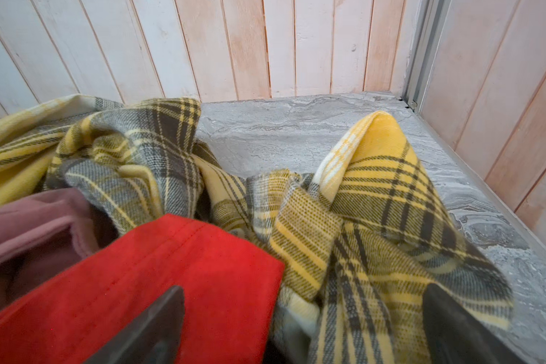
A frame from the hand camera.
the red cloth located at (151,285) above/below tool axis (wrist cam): Up 0.7 centimetres
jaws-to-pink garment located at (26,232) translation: Left 12.9 centimetres, then up 0.7 centimetres, then forward 2.7 centimetres
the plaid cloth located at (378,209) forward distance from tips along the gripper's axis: 4.9 centimetres
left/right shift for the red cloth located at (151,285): Left 5.6 centimetres
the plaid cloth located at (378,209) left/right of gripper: Right
